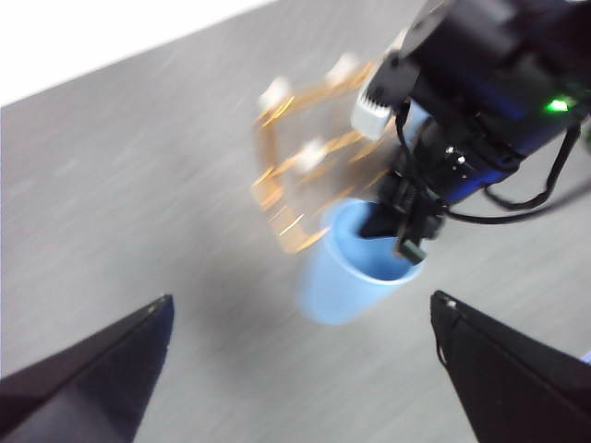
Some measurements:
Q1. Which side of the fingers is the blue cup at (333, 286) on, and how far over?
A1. Right: 3.1 centimeters.

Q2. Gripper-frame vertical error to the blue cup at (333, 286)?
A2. Down: 13.0 centimeters.

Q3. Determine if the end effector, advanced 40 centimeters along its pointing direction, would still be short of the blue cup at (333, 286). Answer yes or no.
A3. No.

